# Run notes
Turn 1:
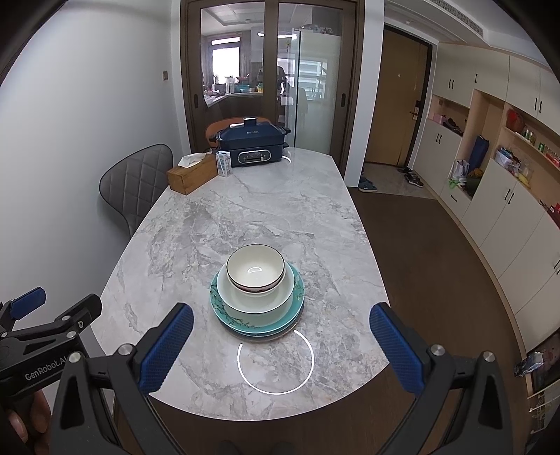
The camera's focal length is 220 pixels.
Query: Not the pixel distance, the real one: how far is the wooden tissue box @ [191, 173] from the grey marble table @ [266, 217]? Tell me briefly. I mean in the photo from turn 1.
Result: About 37.0 centimetres, straight-line.
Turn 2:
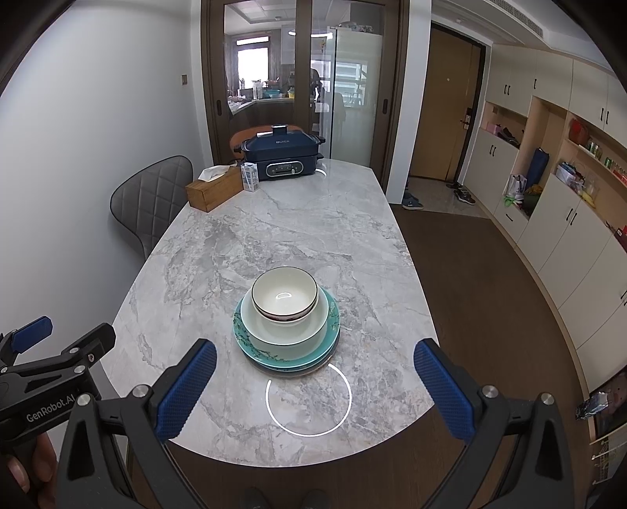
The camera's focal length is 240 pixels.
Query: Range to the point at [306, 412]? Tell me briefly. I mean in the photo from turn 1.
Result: Roughly 30.1 centimetres from the viewpoint.
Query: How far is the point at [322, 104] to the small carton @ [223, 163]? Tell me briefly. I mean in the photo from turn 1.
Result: 150.5 centimetres
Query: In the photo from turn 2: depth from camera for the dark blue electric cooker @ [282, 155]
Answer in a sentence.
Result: I'd estimate 86.7 centimetres.
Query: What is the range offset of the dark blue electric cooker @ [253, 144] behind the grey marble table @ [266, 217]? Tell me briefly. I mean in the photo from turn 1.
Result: 19.4 centimetres farther.
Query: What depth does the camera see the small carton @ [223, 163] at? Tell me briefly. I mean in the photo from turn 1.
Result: 84.4 centimetres or so.
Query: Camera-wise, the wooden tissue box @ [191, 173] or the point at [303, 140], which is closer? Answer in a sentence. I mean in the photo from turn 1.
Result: The closer one is the wooden tissue box @ [191, 173].
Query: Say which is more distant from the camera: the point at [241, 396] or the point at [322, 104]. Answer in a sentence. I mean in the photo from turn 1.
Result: It would be the point at [322, 104].
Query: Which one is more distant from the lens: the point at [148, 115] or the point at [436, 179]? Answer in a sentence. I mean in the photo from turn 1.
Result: I'd go with the point at [436, 179].
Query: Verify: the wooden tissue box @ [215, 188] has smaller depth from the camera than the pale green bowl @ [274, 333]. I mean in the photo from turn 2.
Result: no
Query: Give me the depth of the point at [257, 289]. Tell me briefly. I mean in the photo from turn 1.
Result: About 38.5 centimetres from the camera.
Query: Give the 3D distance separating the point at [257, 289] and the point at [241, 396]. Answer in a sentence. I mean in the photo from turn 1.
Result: They're about 21.3 centimetres apart.
